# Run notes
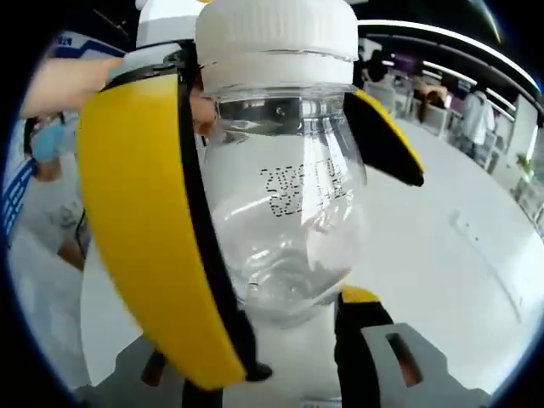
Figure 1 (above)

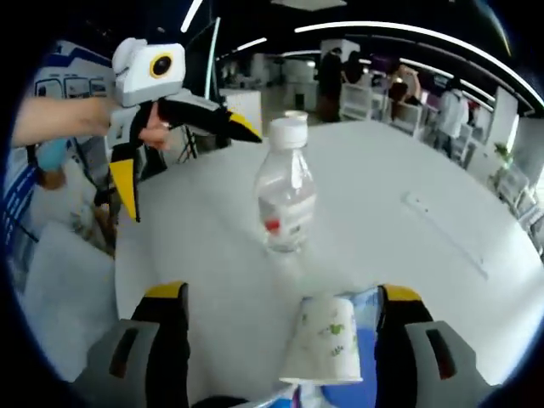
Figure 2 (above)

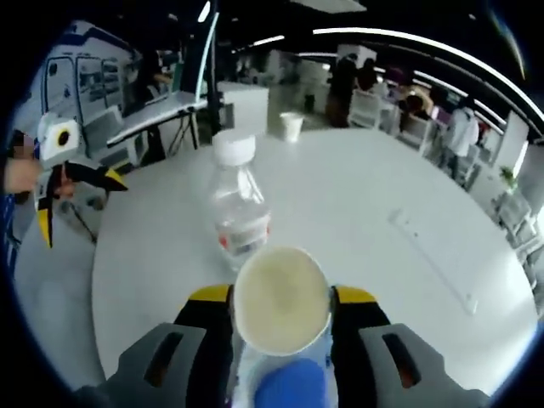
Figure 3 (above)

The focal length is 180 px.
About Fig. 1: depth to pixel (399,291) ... 13.7 cm
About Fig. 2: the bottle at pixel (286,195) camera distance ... 15.6 cm
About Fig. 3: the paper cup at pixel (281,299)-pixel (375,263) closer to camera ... The paper cup at pixel (281,299)
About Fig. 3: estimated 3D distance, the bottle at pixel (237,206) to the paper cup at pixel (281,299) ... 7.6 cm
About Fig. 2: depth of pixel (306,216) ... 17.9 cm
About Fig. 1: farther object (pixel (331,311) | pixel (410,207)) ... Pixel (410,207)
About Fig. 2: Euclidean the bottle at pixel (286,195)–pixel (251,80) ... 459.5 cm
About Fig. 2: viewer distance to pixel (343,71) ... 226.7 cm
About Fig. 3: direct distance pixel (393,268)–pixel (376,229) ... 8.3 cm
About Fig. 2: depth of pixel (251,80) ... 352.0 cm
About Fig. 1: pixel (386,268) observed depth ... 16.0 cm
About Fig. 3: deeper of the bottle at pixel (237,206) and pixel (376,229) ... Pixel (376,229)
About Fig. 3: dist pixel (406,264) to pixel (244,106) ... 190.1 cm
